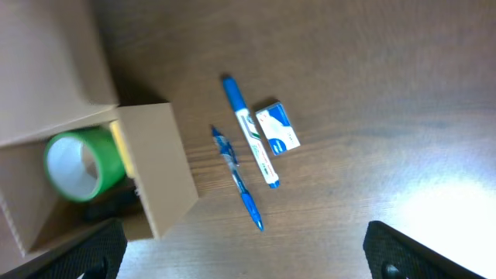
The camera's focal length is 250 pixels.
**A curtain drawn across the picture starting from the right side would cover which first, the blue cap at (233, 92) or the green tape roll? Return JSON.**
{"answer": "the blue cap"}

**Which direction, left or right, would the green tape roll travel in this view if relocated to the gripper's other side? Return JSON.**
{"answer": "right"}

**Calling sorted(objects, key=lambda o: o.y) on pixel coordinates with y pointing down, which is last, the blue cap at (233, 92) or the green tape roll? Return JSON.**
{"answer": "the green tape roll"}

